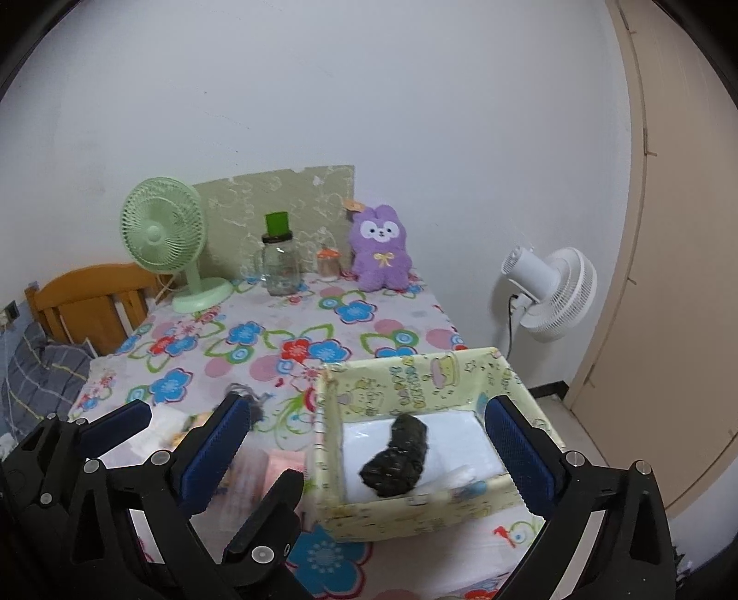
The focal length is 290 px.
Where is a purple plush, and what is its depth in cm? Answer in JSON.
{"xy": [383, 263], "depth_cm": 63.0}
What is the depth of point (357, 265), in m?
0.655
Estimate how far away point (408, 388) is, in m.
0.299
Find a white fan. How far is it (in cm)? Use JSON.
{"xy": [557, 284], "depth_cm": 64.1}
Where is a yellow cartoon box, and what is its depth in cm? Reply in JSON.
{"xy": [447, 390], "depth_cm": 30.6}
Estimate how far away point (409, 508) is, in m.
0.151
